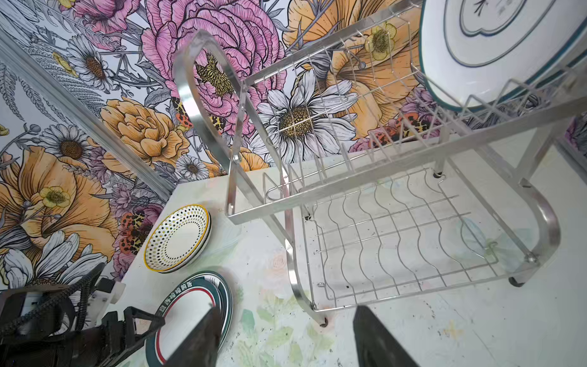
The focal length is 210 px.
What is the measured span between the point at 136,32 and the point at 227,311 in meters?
0.620

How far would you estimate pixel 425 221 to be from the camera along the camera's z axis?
1.434 feet

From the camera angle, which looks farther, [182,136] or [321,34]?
[182,136]

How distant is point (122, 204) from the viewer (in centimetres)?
73.9

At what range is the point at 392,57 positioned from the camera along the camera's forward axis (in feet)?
1.546

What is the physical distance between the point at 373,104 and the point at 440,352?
1.576 feet

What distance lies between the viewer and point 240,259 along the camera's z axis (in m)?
0.532

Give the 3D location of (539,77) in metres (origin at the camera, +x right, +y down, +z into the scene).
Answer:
(0.181, -0.073, 0.167)

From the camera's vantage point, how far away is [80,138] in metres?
0.660

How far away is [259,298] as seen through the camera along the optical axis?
0.451 meters

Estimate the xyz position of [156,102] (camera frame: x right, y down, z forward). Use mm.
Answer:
(-398, -218, 621)

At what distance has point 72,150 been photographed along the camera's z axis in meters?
0.636

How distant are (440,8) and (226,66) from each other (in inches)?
10.25

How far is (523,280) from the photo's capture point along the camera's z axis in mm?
322

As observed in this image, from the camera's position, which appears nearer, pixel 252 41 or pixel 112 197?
pixel 252 41

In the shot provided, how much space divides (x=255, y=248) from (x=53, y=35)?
693 millimetres

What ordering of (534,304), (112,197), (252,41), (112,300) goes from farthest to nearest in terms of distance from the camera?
(112,197)
(252,41)
(112,300)
(534,304)
